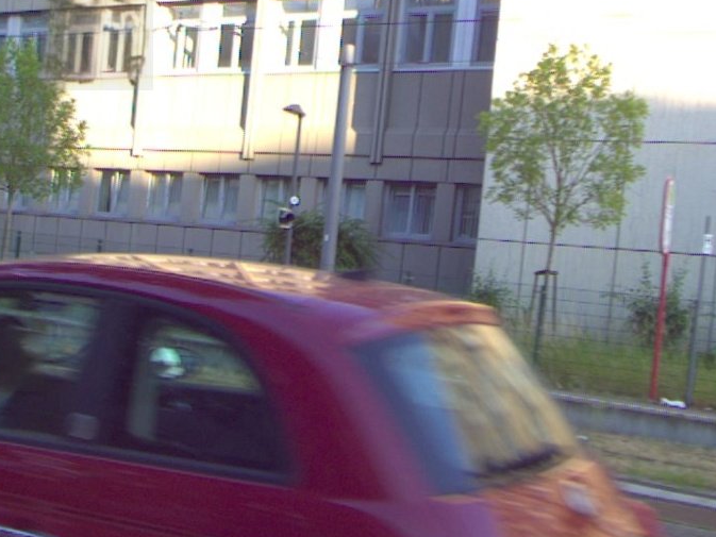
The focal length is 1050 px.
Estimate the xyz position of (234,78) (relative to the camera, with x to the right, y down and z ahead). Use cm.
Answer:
(-390, -567, 3269)

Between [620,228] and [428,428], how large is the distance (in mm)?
22232

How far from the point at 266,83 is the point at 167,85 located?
3.84 metres

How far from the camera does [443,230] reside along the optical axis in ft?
94.7

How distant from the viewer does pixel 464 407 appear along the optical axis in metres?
2.58

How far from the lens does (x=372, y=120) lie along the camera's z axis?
1190 inches

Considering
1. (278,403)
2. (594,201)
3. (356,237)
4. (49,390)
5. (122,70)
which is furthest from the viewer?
(122,70)

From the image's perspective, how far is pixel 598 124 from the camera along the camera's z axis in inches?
952

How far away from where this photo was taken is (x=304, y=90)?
3142cm

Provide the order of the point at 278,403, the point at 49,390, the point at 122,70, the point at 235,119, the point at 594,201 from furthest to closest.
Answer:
the point at 122,70
the point at 235,119
the point at 594,201
the point at 49,390
the point at 278,403

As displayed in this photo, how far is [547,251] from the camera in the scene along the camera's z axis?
24572 millimetres

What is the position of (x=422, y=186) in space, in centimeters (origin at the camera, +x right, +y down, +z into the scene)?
(175, -219, 2969)

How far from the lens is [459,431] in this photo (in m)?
2.47

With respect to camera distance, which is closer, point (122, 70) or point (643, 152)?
point (643, 152)

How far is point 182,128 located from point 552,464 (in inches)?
1254

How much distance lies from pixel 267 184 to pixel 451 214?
21.1 feet

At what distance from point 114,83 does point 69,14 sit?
30.0m

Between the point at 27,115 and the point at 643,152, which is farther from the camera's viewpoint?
the point at 27,115

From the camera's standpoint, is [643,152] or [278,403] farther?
[643,152]

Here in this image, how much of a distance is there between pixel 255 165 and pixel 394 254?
17.9 feet

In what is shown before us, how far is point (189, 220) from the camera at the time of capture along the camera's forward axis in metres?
33.0

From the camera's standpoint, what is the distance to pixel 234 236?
3210 centimetres

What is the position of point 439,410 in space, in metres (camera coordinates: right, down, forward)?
(0.18, 0.32, 2.41)
